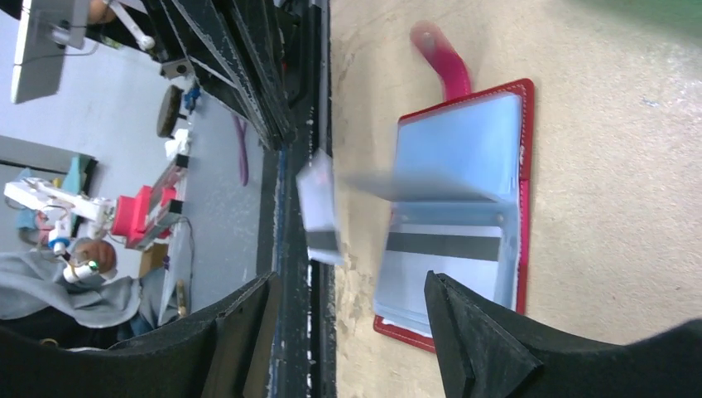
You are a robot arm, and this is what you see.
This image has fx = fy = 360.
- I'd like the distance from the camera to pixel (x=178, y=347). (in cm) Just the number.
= 6.9
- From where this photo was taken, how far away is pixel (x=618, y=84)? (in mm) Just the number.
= 166
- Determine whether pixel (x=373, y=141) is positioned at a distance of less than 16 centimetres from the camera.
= Nope.
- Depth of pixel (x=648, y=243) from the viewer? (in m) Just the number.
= 0.147
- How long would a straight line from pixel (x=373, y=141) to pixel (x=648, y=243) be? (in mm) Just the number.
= 203
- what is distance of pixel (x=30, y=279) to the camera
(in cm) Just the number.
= 86.2
